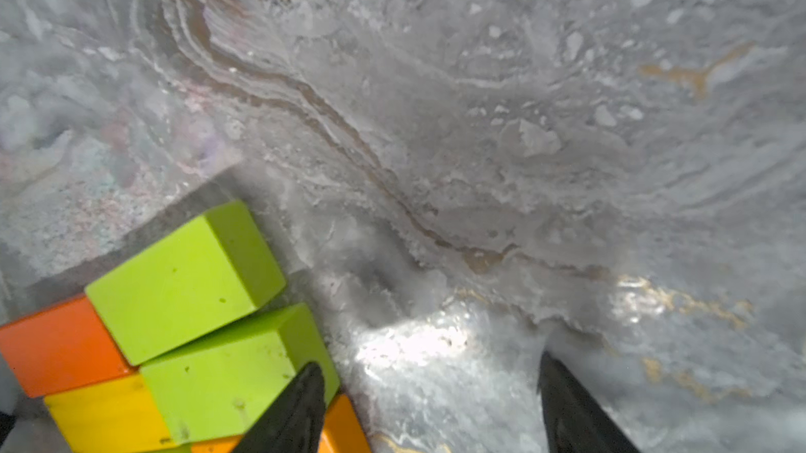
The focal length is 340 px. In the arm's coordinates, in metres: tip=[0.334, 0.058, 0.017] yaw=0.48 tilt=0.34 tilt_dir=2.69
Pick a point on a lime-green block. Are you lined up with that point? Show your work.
Lime-green block: at (207, 275)
Where the gripper would land: (444, 358)
Error right in the image ≈ -0.066 m
Error up in the image ≈ 0.025 m
Image right, in the arm's axes = (cos(yaw), sin(yaw)) = (cos(0.48), sin(0.48)) = (0.887, 0.462)
Image up, in the arm's axes = (-sin(yaw), cos(yaw)) = (-0.462, 0.887)
Move = error right × image right + error up × image up = -0.066 × (0.887, 0.462) + 0.025 × (-0.462, 0.887) = (-0.070, -0.008) m
Goal = tip + move = (0.334, 0.058) + (-0.070, -0.008) = (0.264, 0.050) m
Distance to move = √((-0.070)² + (-0.008)²) = 0.070 m
Lined up (within 0.02 m)? 0.070 ≥ 0.02, so no
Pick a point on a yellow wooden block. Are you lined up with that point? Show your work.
Yellow wooden block: at (108, 419)
Where the gripper would land: (444, 358)
Error right in the image ≈ -0.120 m
Error up in the image ≈ -0.033 m
Image right, in the arm's axes = (cos(yaw), sin(yaw)) = (cos(0.48), sin(0.48)) = (0.887, 0.462)
Image up, in the arm's axes = (-sin(yaw), cos(yaw)) = (-0.462, 0.887)
Move = error right × image right + error up × image up = -0.120 × (0.887, 0.462) + (-0.033) × (-0.462, 0.887) = (-0.091, -0.085) m
Goal = tip + move = (0.334, 0.058) + (-0.091, -0.085) = (0.243, -0.027) m
Distance to move = √((-0.091)² + (-0.085)²) = 0.125 m
Lined up (within 0.02 m)? 0.125 ≥ 0.02, so no
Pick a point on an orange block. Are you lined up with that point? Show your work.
Orange block: at (57, 347)
Where the gripper would land: (444, 358)
Error right in the image ≈ -0.133 m
Error up in the image ≈ -0.007 m, ignoring height (the point only appears above the landing spot because of the viewpoint)
Image right, in the arm's axes = (cos(yaw), sin(yaw)) = (cos(0.48), sin(0.48)) = (0.887, 0.462)
Image up, in the arm's axes = (-sin(yaw), cos(yaw)) = (-0.462, 0.887)
Move = error right × image right + error up × image up = -0.133 × (0.887, 0.462) + (-0.007) × (-0.462, 0.887) = (-0.115, -0.068) m
Goal = tip + move = (0.334, 0.058) + (-0.115, -0.068) = (0.219, -0.010) m
Distance to move = √((-0.115)² + (-0.068)²) = 0.134 m
Lined up (within 0.02 m)? 0.134 ≥ 0.02, so no
